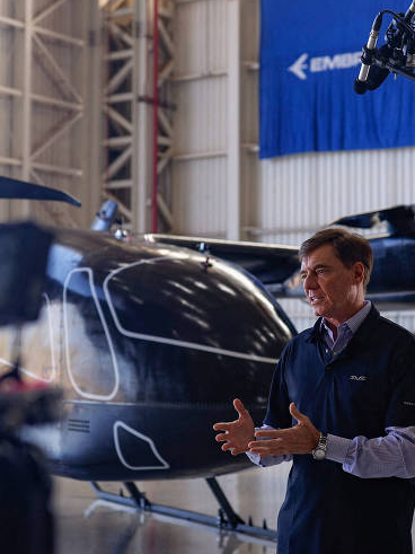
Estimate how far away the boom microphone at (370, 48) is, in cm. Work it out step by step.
Edges: (375, 16), (371, 91)
Physical size parallel to the image plane ≈ 24.2 cm
Size in pixels = √((375 - 371)² + (91 - 16)²) = 75 px
Focal length ≈ 920 px
Depth = focal length · physical size / size in pixels = 920 · 24.2 / 75 = 296.9 cm
